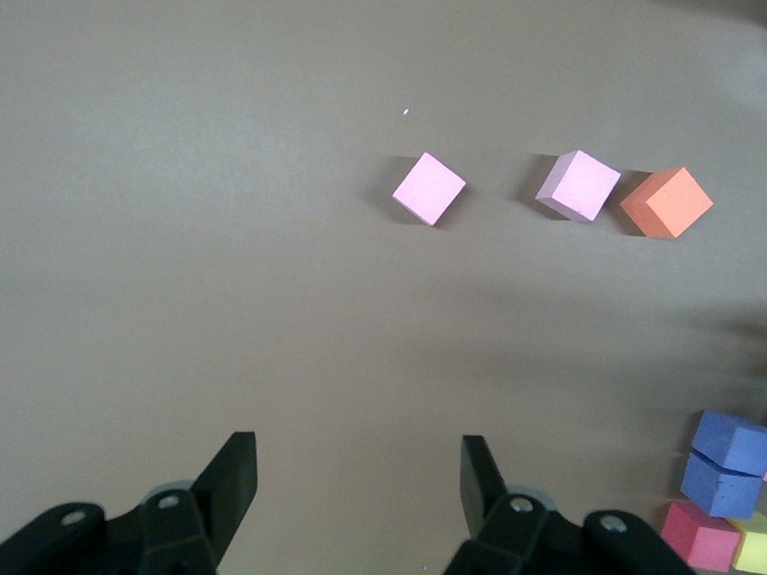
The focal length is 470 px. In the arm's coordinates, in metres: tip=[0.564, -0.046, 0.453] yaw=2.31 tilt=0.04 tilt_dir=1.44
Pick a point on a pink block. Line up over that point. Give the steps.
Pink block: at (429, 188)
Spot straight below the gripper: (370, 298)
Error right in the image ≈ 0.073 m
Error up in the image ≈ 0.135 m
Image right, in the arm's axes = (cos(yaw), sin(yaw)) = (cos(2.31), sin(2.31)) = (-0.674, 0.739)
Image up, in the arm's axes = (-sin(yaw), cos(yaw)) = (-0.739, -0.674)
Move = error right × image right + error up × image up = 0.073 × (-0.674, 0.739) + 0.135 × (-0.739, -0.674) = (-0.149, -0.037) m
Target = tip + move = (0.564, -0.046) + (-0.149, -0.037) = (0.415, -0.083) m
Distance to move = √((-0.149)² + (-0.037)²) = 0.154 m
Lined up before the move (within 0.02 m)? 0.154 ≥ 0.02, so no
